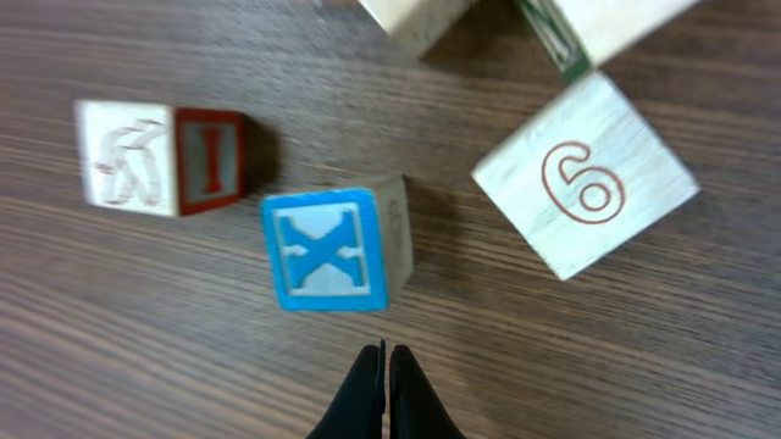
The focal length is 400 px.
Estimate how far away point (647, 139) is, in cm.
7.3
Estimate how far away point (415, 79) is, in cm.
11.1
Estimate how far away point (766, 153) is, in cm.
9.3
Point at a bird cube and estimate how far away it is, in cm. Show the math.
Location: (161, 150)
Endpoints: (154, 213), (161, 105)
Size in pixels = √((161 - 154)² + (213 - 105)²) = 108 px
True size ≈ 2.9 cm
Distance from the camera = focal length · true size / size in pixels = 400 · 2.9 / 108 = 10.7 cm
